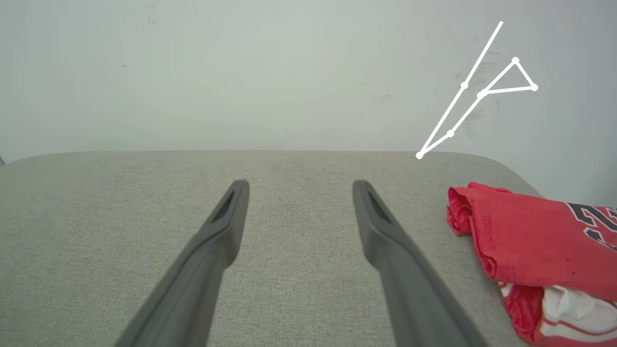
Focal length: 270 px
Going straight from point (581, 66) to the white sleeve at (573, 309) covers 63 cm.
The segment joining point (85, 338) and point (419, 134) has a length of 71 cm.
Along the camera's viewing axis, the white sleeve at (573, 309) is 21 cm out.
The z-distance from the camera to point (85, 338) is 22 cm.
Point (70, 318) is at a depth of 23 cm.
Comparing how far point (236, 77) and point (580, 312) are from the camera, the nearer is point (580, 312).
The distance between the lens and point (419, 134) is 67 cm.
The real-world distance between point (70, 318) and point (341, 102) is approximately 60 cm.
